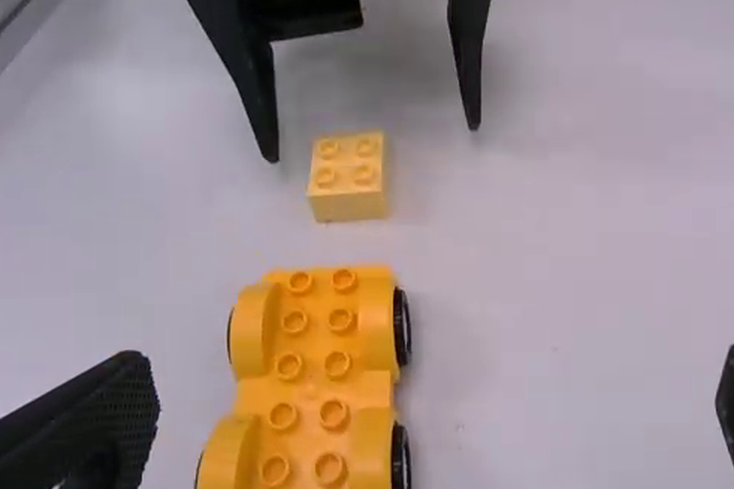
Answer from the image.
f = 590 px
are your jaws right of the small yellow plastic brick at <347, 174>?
yes
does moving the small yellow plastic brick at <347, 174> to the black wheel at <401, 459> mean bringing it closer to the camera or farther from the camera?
closer
